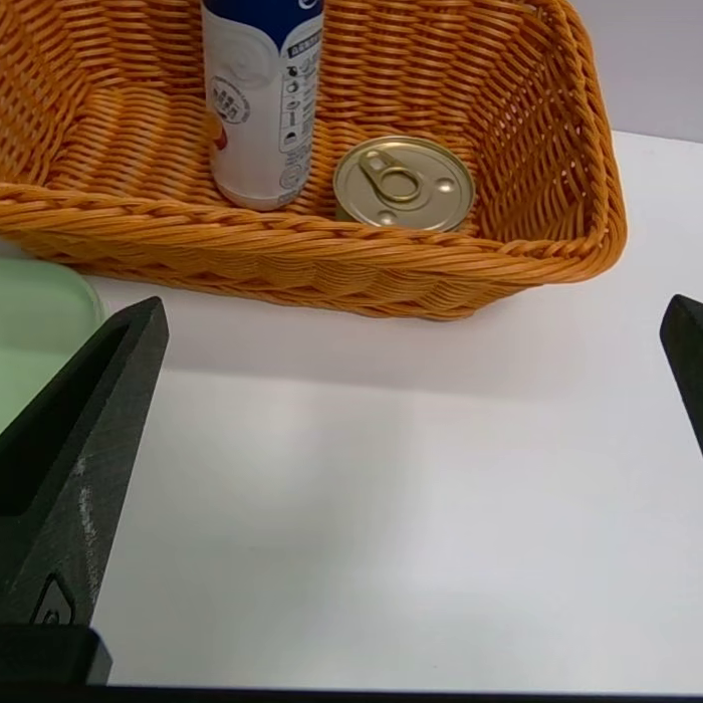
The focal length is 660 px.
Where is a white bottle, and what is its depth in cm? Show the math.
Position in the image: (264, 91)
Edges: (206, 95), (316, 95)
Apparent size = 316 − 206 = 110 px
True size ≈ 4.8 cm
Depth = focal length × true size ÷ apparent size = 660 × 4.8 ÷ 110 = 28.8 cm
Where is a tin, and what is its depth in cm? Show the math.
Position in the image: (404, 183)
Edges: (333, 175), (475, 189)
Apparent size = √((475 − 333)² + (189 − 175)²) = 143 px
True size ≈ 6.8 cm
Depth = focal length × true size ÷ apparent size = 660 × 6.8 ÷ 143 = 31.4 cm
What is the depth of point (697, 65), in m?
0.390
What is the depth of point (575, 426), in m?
0.319
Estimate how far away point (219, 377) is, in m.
0.308
